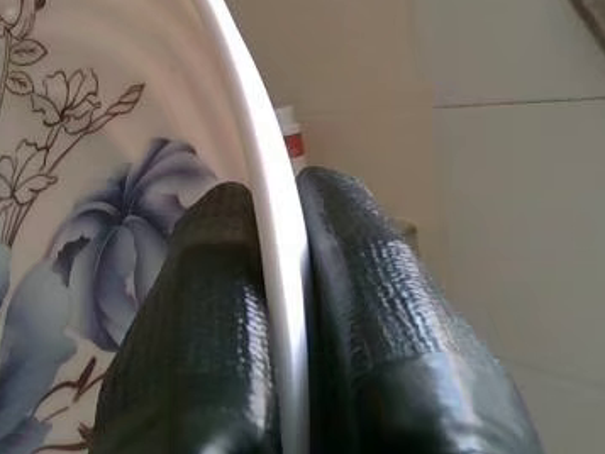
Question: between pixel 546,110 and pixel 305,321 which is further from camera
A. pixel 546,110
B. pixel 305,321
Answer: A

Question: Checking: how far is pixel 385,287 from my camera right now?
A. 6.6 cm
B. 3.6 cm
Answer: A

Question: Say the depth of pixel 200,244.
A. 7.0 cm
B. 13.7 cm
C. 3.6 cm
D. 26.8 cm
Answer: A

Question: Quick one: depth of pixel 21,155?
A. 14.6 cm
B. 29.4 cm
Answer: A

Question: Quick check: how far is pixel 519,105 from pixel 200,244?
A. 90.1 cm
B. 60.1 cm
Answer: B

